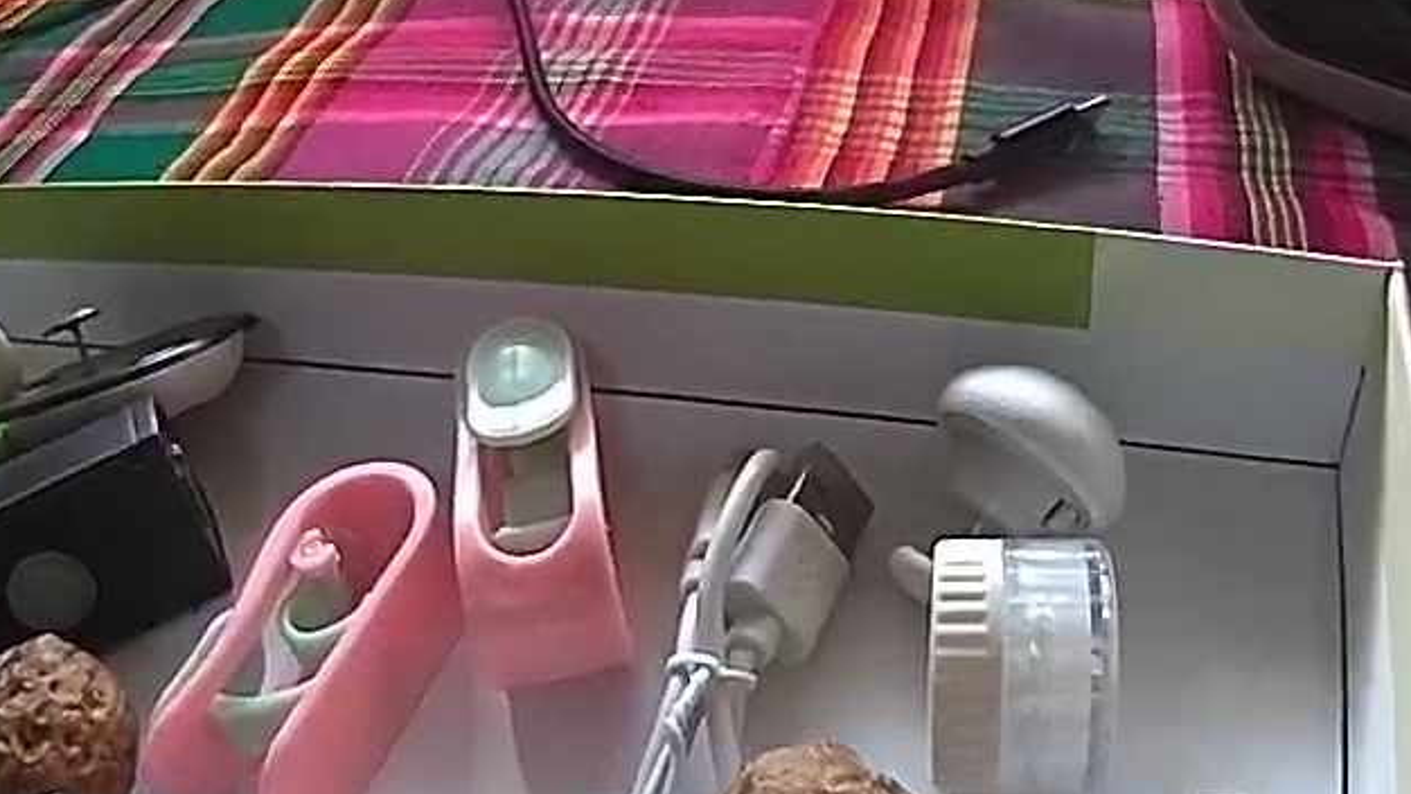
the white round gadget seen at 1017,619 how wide 19mm.
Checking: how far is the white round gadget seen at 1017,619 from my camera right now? 136mm.
